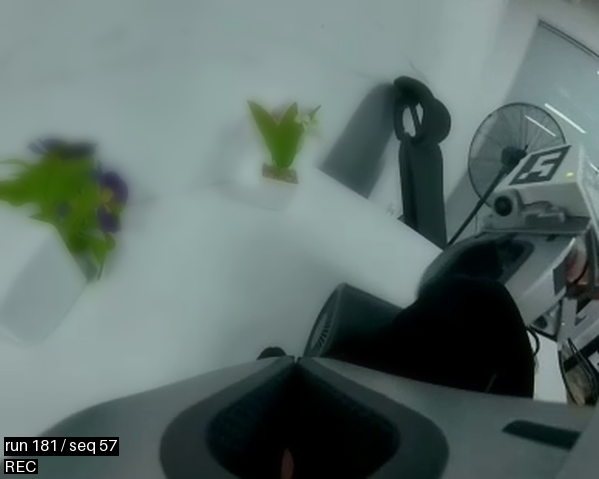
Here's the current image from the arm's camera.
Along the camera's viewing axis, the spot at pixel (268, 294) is 21.0 centimeters out.
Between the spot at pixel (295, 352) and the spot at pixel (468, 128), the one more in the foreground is the spot at pixel (295, 352).
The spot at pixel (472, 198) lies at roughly 201.1 centimeters from the camera.
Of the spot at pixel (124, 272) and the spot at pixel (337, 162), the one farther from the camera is the spot at pixel (337, 162).
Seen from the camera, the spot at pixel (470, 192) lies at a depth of 201.3 centimeters.
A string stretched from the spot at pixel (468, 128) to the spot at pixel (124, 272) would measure 257.5 centimeters.
